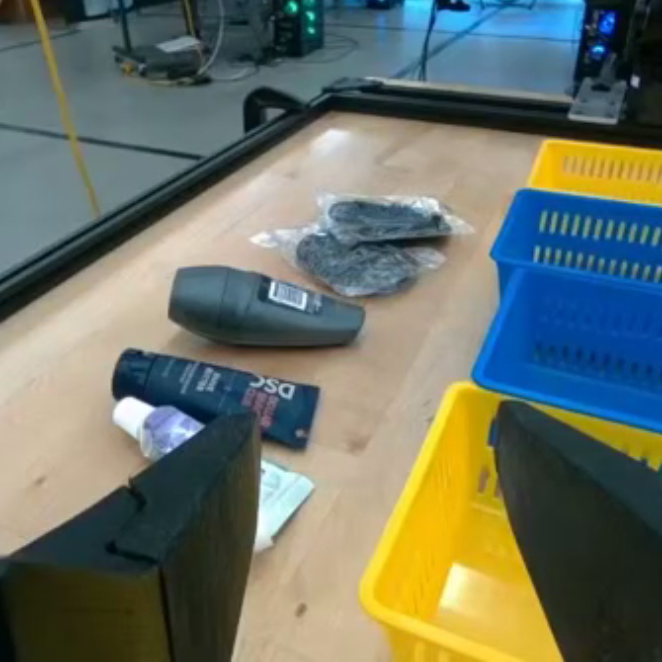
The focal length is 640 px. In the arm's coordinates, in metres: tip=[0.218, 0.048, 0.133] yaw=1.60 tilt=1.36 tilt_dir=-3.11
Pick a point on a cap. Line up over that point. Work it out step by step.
Cap: at (133, 368)
Where the gripper would land: below the image
Error right in the image ≈ -0.105 m
Error up in the image ≈ 0.178 m
Image right, in the arm's axes = (cos(yaw), sin(yaw)) = (cos(1.60), sin(1.60)) = (-0.029, 1.000)
Image up, in the arm's axes = (-sin(yaw), cos(yaw)) = (-1.000, -0.029)
Move = error right · image right + error up · image up = -0.105 · (-0.029, 1.000) + 0.178 · (-1.000, -0.029) = (-0.175, -0.110) m
New position = tip + move = (0.218, 0.048) + (-0.175, -0.110) = (0.043, -0.062) m
Distance to move = √((-0.175)² + (-0.110)²) = 0.207 m
Lined up before moving (within 0.02 m)? 0.207 ≥ 0.02, so no
